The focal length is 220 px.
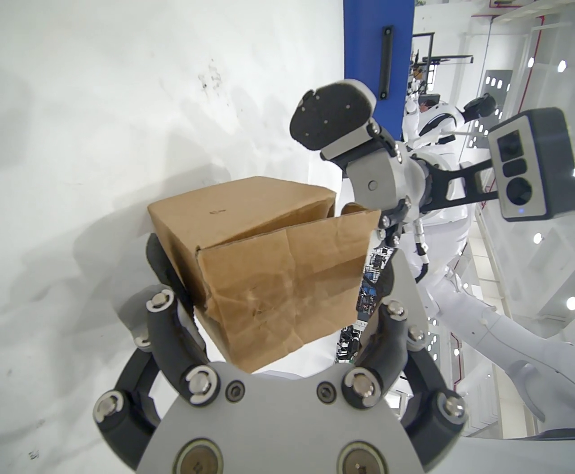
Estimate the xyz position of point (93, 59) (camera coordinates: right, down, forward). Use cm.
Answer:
(-8.6, -8.5, 9.0)

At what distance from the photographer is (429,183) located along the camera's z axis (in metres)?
0.203

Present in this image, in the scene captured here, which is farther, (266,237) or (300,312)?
(300,312)

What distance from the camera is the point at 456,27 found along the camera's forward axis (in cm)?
439.7

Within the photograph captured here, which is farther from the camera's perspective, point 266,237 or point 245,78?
point 245,78

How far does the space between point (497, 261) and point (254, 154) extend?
8.320 metres

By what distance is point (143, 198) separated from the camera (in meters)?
0.124

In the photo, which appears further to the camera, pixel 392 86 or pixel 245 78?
pixel 392 86

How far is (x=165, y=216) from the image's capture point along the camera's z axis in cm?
11.0

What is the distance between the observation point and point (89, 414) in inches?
4.39

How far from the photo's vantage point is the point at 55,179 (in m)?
0.087

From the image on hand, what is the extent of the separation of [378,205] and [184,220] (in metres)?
0.149

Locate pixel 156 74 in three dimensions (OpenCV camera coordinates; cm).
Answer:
(-7.1, -9.7, 11.7)

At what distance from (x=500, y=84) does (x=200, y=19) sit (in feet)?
26.131

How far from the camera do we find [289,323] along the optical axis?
111 millimetres

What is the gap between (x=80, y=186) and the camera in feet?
0.316

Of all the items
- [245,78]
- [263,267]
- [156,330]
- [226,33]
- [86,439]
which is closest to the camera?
[156,330]

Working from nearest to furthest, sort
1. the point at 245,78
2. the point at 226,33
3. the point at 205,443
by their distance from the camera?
the point at 205,443 → the point at 226,33 → the point at 245,78

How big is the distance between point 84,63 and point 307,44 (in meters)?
0.289

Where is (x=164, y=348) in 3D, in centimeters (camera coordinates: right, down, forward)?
(-3.6, 3.3, 6.5)

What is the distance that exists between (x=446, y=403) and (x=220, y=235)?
93 mm

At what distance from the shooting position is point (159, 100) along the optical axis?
0.121m

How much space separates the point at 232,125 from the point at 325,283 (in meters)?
0.151
